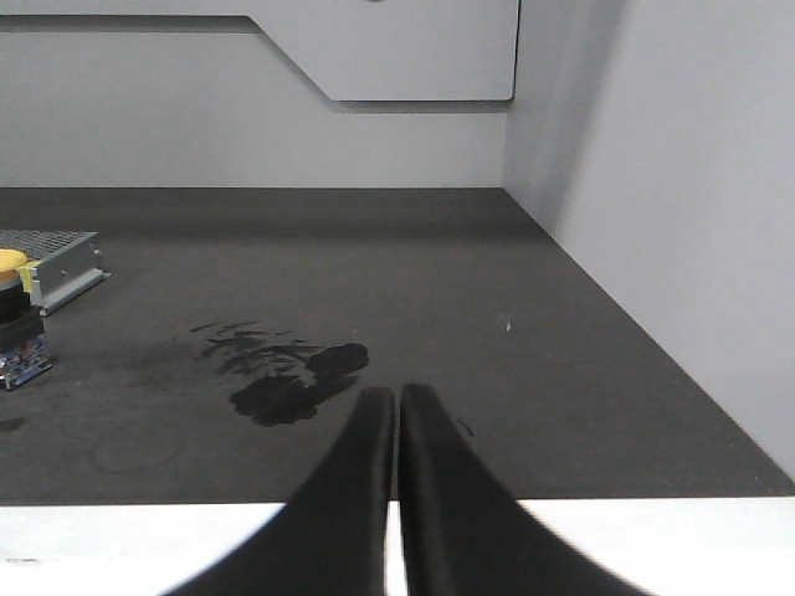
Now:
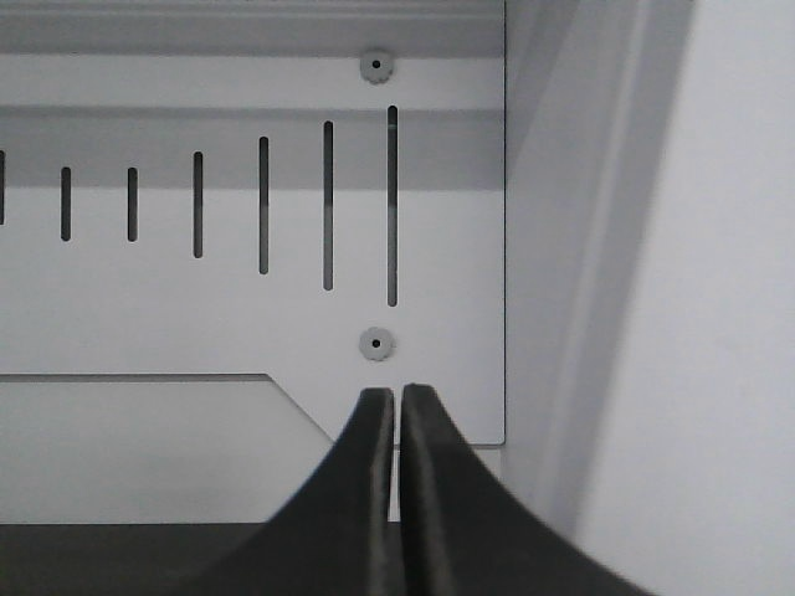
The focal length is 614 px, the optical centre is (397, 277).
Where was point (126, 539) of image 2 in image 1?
[119, 194]
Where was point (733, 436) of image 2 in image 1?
out of view
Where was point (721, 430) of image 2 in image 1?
out of view
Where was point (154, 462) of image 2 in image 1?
[139, 122]
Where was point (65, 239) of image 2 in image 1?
out of view
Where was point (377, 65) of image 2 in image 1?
out of view
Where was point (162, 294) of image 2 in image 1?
out of view
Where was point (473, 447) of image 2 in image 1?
[478, 111]
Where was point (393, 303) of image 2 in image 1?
out of view
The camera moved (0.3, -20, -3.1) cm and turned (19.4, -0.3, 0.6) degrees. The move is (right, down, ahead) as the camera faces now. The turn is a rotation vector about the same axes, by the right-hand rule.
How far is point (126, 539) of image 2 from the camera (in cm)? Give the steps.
Same point in image 1: (119, 194)
Lens distortion: small
Corrected for the turn = (119, 194) rotated by (-19.4, 0.3, -0.6) degrees = (120, 407)
Parallax in y = 407 - 539 = -132 px
Pixels from centre = 407 - 277 = 130 px
Depth = (focal length * move down - pixels from centre * move ahead) / parallax = (614 * (-20) - 130 * (-3.1)) / (-132) = (-12280 - (-403)) / (-132) = -11877 / (-132) = 90.0 cm
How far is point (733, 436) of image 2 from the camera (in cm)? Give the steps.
Same point in image 1: out of view, so can't triangulate
Depth by eye ≈ 32.0 cm
